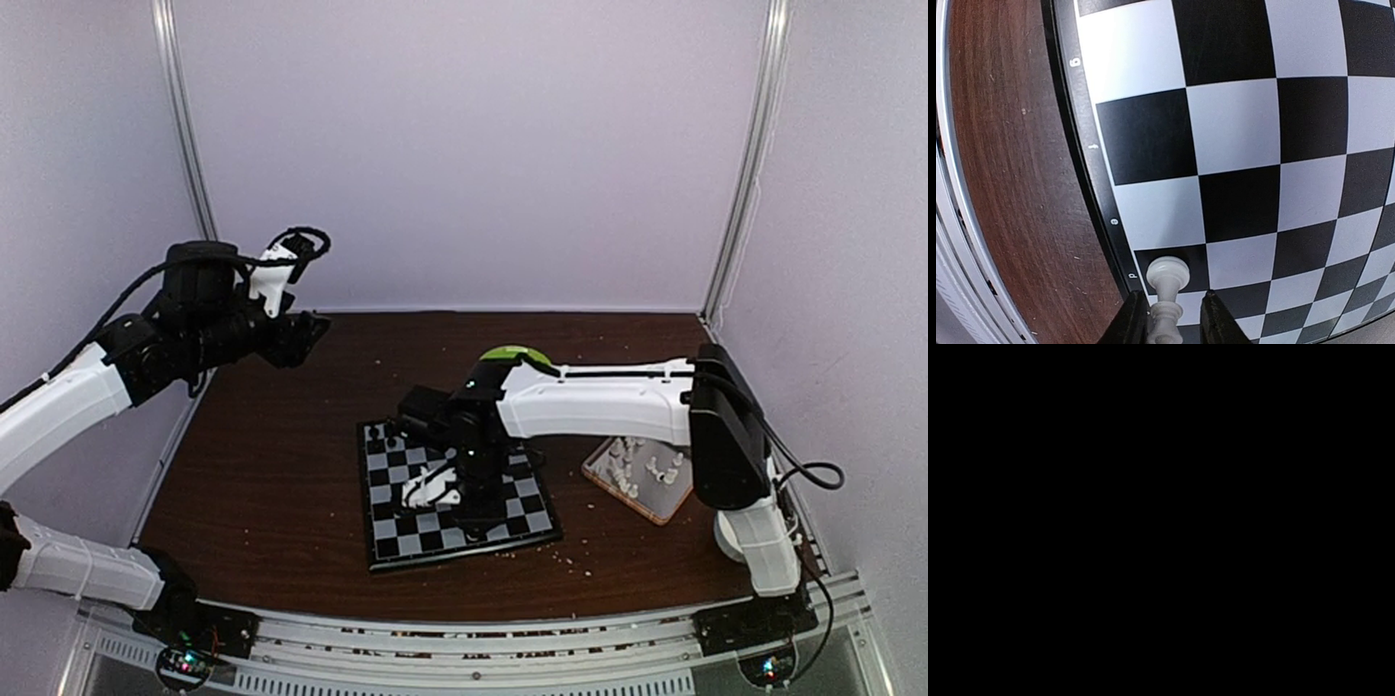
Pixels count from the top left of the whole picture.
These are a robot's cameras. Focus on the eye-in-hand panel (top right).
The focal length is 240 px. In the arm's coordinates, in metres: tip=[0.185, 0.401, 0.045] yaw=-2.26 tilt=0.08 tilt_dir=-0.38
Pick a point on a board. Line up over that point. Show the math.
Board: at (1237, 129)
Where the gripper would land: (1173, 300)
Error right in the image ≈ 0.024 m
Error up in the image ≈ 0.067 m
Image right, in the arm's axes = (cos(yaw), sin(yaw)) = (cos(-2.26), sin(-2.26)) = (-0.636, -0.772)
Image up, in the arm's axes = (-sin(yaw), cos(yaw)) = (0.772, -0.636)
Move = error right × image right + error up × image up = 0.024 × (-0.636, -0.772) + 0.067 × (0.772, -0.636) = (0.036, -0.061) m
Target = tip + move = (0.185, 0.401) + (0.036, -0.061) = (0.221, 0.340) m
Length of the move = √(0.036² + (-0.061)²) = 0.071 m
Lined up before the move (within 0.02 m)? 0.071 ≥ 0.02, so no
